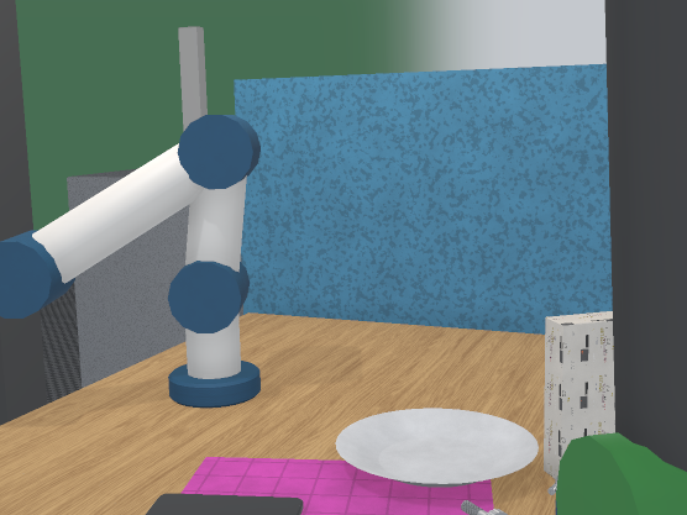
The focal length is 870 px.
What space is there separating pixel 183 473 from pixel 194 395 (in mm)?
229

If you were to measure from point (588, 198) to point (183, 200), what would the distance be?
72.4cm

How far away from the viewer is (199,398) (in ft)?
4.04

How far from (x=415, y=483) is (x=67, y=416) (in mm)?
539

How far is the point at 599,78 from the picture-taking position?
4.882 ft

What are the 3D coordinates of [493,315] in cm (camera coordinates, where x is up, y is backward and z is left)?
(-10.8, -162.6, -27.8)

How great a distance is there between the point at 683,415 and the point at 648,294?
6.6 centimetres

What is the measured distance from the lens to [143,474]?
1.01 meters

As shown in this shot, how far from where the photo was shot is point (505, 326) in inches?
63.81

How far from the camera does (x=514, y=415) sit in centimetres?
118.0

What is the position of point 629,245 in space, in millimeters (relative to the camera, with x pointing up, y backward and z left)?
(7, -478, -156)

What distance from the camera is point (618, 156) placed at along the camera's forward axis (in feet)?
1.59

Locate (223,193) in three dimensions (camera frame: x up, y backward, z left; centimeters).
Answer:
(8.9, -121.4, 16.8)

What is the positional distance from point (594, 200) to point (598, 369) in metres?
0.63

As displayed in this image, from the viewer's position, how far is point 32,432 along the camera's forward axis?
1.16 metres

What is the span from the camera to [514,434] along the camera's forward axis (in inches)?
41.66

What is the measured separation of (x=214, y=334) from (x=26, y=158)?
2.452ft

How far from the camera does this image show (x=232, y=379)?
1.25 metres
